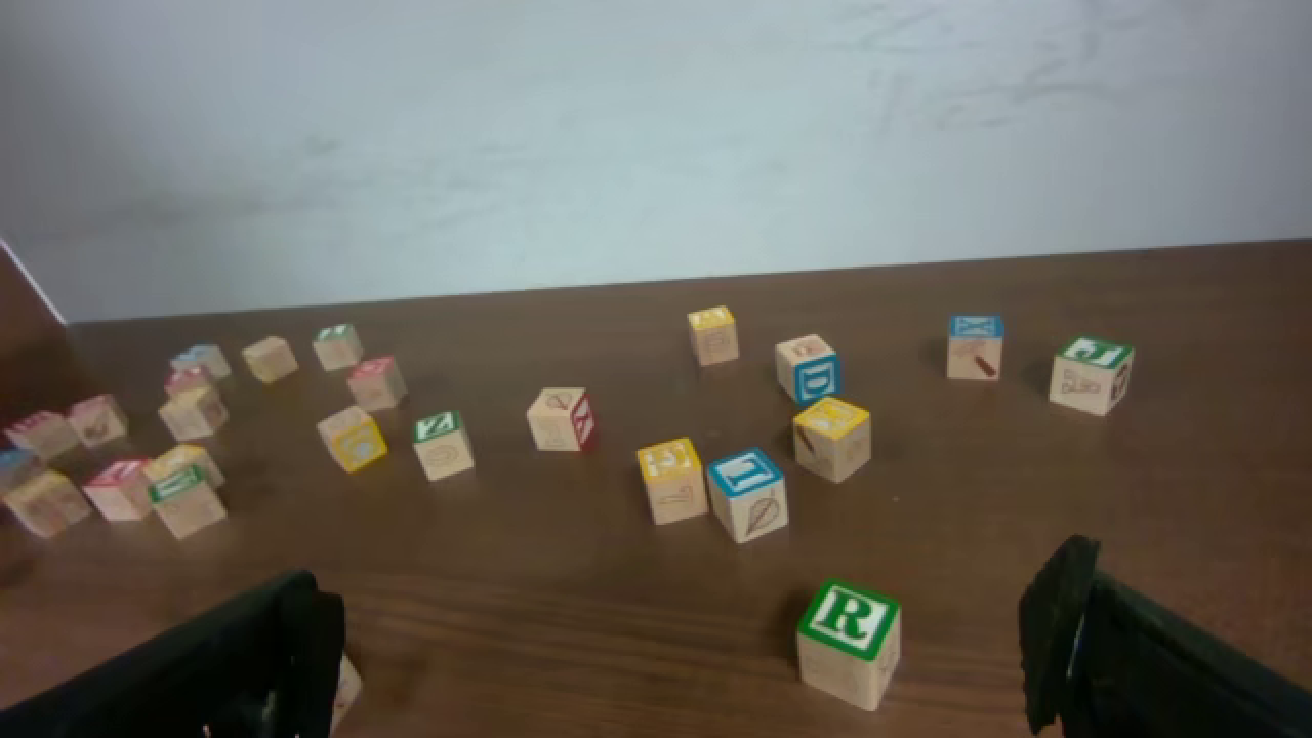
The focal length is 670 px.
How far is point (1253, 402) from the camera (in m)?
0.357
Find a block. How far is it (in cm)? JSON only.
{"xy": [849, 628], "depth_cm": 24.7}
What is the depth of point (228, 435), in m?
0.537
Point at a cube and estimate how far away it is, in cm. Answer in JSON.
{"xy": [749, 495], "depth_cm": 32.3}
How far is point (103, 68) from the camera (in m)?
0.684
